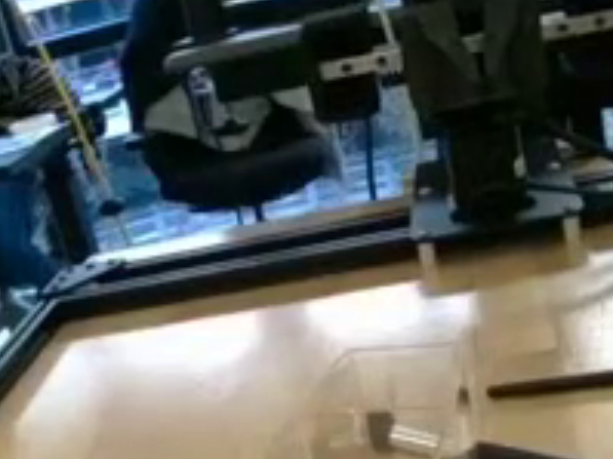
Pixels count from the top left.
Could you estimate how far the spot at pixel (223,324) is from the camera?
about 74.6 centimetres

dist the spot at pixel (571,402) to the spot at pixel (75,211)?
about 249.3 centimetres

Depth to the spot at pixel (571,402), please.
about 51.8 centimetres

What depth does the camera see the spot at pixel (75,211) at?
about 287.4 centimetres

Which one is more in the foreground, the spot at pixel (137,300) or the spot at pixel (309,340)?
the spot at pixel (309,340)

how far apart the spot at pixel (223,324) and the spot at pixel (389,201)
about 22.7 centimetres

So which is further, the spot at pixel (84,155) or the spot at pixel (389,201)?
the spot at pixel (84,155)

Report the point-to-point distance between the spot at pixel (84,155) and the spot at pixel (137,300).
about 212.1 centimetres

